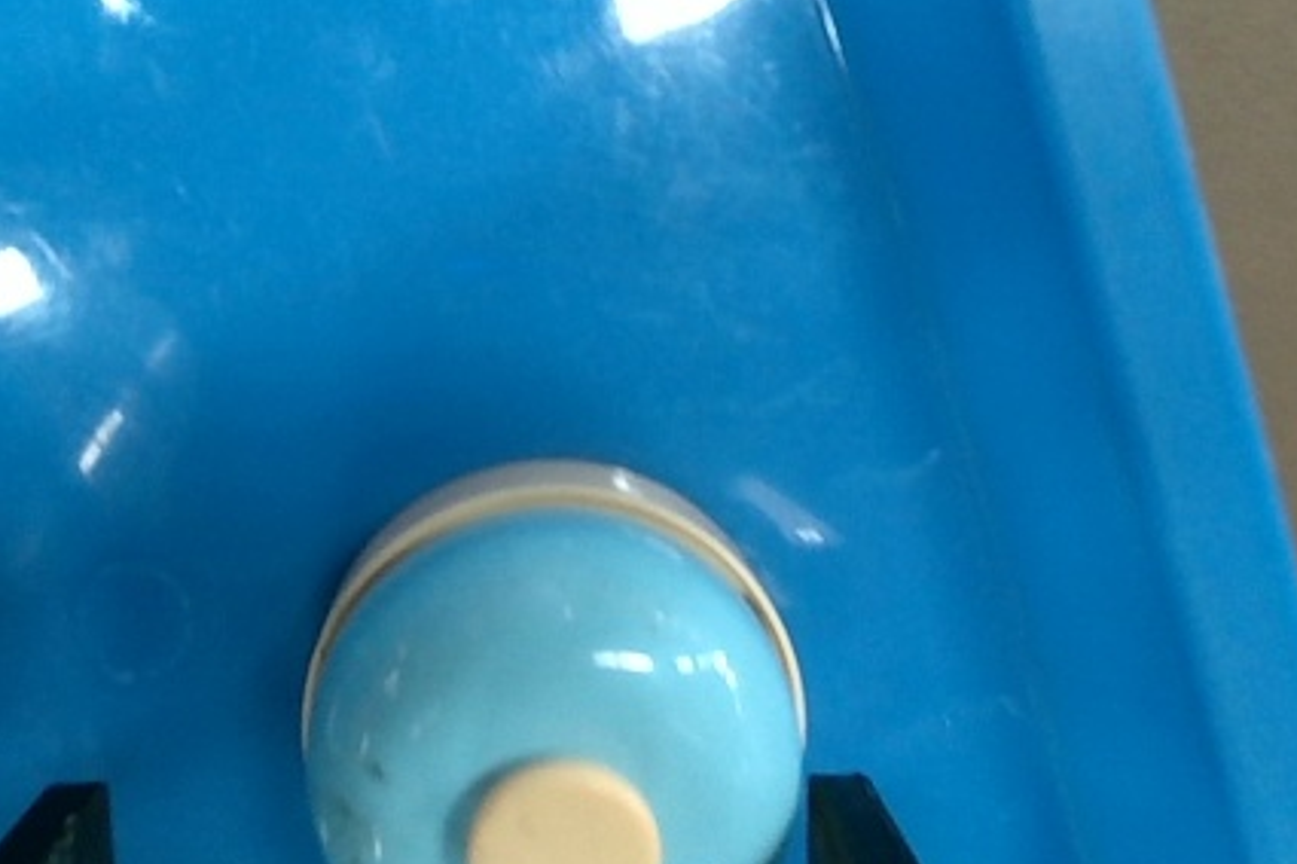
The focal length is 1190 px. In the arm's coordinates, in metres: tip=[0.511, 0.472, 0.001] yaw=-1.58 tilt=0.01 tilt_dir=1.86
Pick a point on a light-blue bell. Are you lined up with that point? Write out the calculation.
Light-blue bell: pixel (556, 776)
Going straight down, the gripper lands at: (460, 801)
Error right in the image ≈ 0.013 m
Error up in the image ≈ 0.021 m
Image right, in the arm's axes = (cos(yaw), sin(yaw)) = (cos(-1.58), sin(-1.58)) = (-0.009, -1.000)
Image up, in the arm's axes = (-sin(yaw), cos(yaw)) = (1.000, -0.009)
Move = error right · image right + error up · image up = 0.013 · (-0.009, -1.000) + 0.021 · (1.000, -0.009) = (0.021, -0.013) m
New position = tip + move = (0.511, 0.472) + (0.021, -0.013) = (0.532, 0.459) m
Distance to move = √(0.021² + (-0.013)²) = 0.025 m
Lined up (within 0.02 m)? 0.025 ≥ 0.02, so no
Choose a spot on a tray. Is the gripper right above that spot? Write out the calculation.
Tray: pixel (321, 93)
Going straight down, the gripper lands at: (460, 801)
Error right in the image ≈ -0.016 m
Error up in the image ≈ 0.096 m
Image right, in the arm's axes = (cos(yaw), sin(yaw)) = (cos(-1.58), sin(-1.58)) = (-0.009, -1.000)
Image up, in the arm's axes = (-sin(yaw), cos(yaw)) = (1.000, -0.009)
Move = error right · image right + error up · image up = -0.016 · (-0.009, -1.000) + 0.096 · (1.000, -0.009) = (0.096, 0.015) m
New position = tip + move = (0.511, 0.472) + (0.096, 0.015) = (0.607, 0.487) m
Distance to move = √(0.096² + 0.015²) = 0.097 m
Lined up (within 0.02 m)? 0.097 ≥ 0.02, so no
